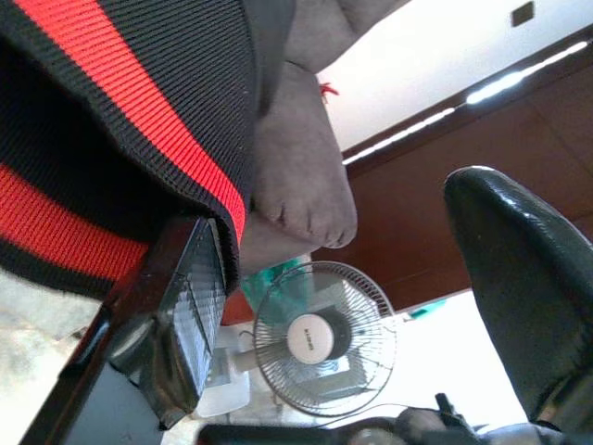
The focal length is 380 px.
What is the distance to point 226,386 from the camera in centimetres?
101.0

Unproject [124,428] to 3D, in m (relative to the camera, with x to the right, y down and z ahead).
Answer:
(-0.030, 0.036, 0.064)

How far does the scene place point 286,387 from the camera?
86.1 centimetres

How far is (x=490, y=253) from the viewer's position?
0.271ft

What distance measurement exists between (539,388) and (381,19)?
47.67 inches

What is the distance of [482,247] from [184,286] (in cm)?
6.6

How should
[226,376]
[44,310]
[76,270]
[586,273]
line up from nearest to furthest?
[586,273]
[76,270]
[44,310]
[226,376]

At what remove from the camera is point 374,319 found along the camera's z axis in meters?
0.91

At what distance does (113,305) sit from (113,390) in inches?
0.54

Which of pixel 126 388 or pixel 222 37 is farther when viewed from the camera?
pixel 222 37

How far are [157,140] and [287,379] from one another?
34.91 inches

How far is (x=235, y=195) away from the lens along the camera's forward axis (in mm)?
96

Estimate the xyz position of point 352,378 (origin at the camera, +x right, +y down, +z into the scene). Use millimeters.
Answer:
(135, 389, 902)

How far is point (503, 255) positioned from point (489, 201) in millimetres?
12

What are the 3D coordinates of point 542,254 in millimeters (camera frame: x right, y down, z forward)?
(43, 7, 66)

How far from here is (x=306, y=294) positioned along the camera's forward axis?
943mm

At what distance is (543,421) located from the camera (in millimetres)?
68

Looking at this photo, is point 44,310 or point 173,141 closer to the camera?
point 173,141

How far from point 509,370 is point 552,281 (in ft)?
0.08

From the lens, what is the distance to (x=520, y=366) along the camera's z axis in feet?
0.24

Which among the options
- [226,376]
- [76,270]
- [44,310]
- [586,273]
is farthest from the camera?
[226,376]

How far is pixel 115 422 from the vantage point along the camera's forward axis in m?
0.06
